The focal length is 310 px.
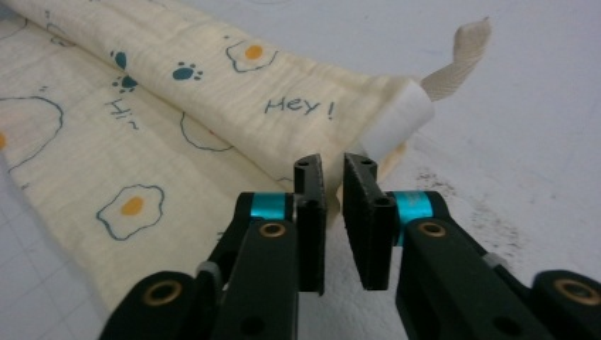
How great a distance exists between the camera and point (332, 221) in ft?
0.42

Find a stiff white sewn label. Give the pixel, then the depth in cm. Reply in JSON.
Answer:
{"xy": [397, 121], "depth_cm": 10.3}

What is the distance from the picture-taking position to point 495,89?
0.17 meters

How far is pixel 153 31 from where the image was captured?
18.0 centimetres

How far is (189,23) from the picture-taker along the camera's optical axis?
18.2cm

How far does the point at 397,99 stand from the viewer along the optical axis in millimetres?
102

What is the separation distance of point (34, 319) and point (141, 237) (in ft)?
0.14

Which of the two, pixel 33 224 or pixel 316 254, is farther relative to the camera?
pixel 33 224

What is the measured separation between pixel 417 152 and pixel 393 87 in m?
0.05

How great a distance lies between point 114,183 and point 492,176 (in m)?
0.18

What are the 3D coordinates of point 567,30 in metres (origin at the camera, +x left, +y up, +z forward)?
(-0.178, 0.093, 0.204)

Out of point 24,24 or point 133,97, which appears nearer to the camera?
point 133,97

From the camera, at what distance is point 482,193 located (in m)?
0.14

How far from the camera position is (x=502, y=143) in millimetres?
152

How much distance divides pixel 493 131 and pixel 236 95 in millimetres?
130

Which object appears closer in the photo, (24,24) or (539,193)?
(539,193)

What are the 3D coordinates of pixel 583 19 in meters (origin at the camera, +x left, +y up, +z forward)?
(-0.194, 0.103, 0.211)

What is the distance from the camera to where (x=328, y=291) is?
0.11 meters
